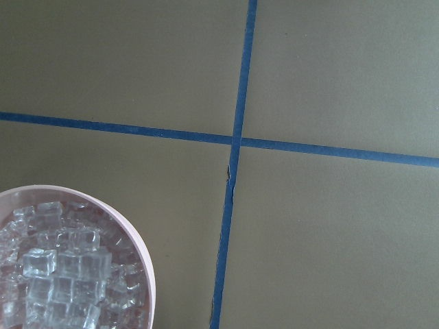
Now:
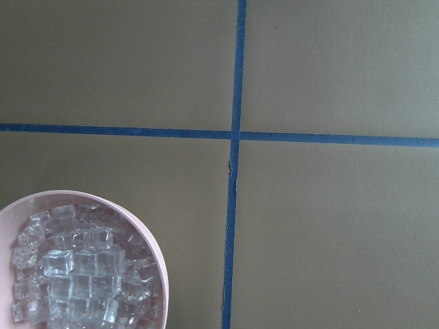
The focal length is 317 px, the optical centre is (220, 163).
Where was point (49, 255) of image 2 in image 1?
[30, 253]
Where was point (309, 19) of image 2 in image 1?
[320, 27]
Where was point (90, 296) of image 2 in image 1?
[70, 301]
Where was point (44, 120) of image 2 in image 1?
[37, 111]
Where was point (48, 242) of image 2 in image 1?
[30, 239]
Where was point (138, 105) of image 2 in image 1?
[137, 102]
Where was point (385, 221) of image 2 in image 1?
[385, 241]
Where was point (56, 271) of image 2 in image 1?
[36, 271]
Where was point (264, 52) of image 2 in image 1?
[272, 57]
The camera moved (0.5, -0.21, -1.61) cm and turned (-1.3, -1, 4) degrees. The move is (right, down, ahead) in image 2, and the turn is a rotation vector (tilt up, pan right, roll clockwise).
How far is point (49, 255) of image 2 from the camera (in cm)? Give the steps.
Same point in image 1: (30, 253)
Lens distortion: small
With the camera's turn undone = (30, 253) rotated by (1.3, 1, -4) degrees = (45, 257)
Disparity in x = 45 − 49 = -4 px, too small to triangulate
Estimated depth ≈ 33.5 cm
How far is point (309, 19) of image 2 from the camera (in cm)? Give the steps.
Same point in image 1: (320, 27)
Lens distortion: small
With the camera's turn undone = (320, 27) rotated by (1.3, 1, -4) degrees = (317, 11)
Disparity in x = 317 − 309 = 8 px, too small to triangulate
Estimated depth ≈ 38.2 cm
